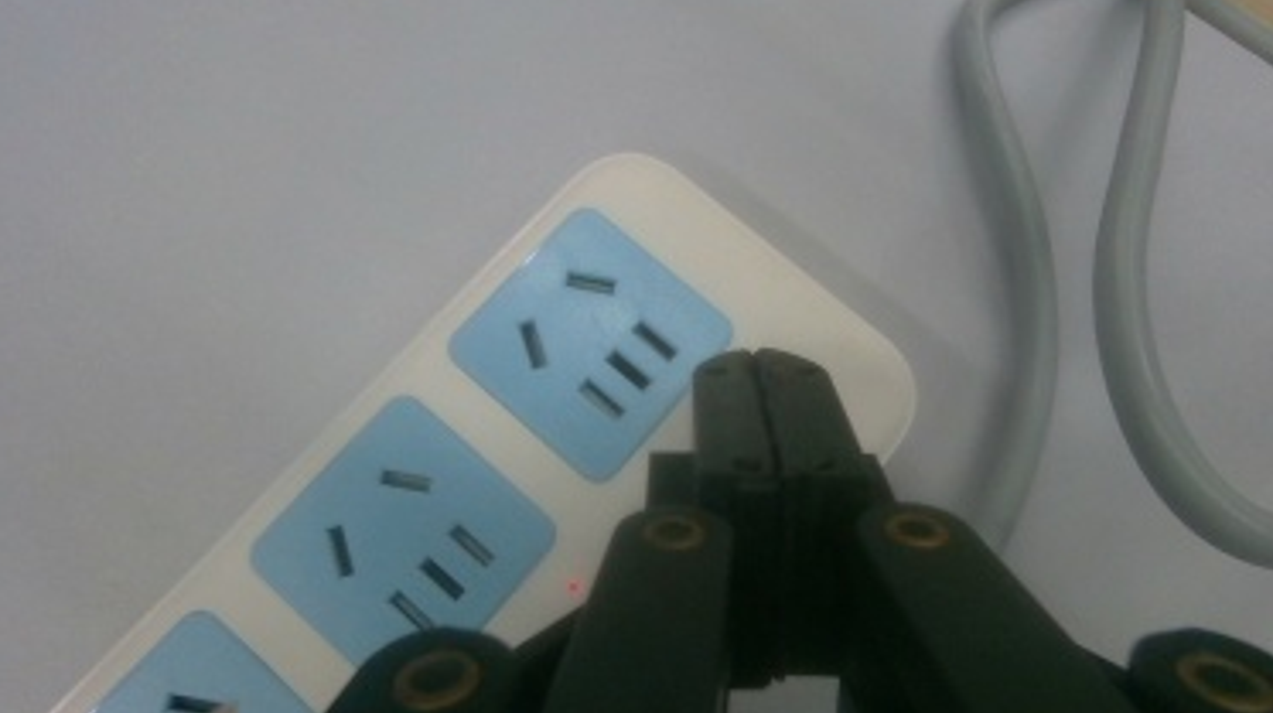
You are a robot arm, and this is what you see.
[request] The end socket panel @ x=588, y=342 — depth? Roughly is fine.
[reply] Roughly 12 centimeters.
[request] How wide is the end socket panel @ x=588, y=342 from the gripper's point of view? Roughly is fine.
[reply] Around 3 centimeters across.
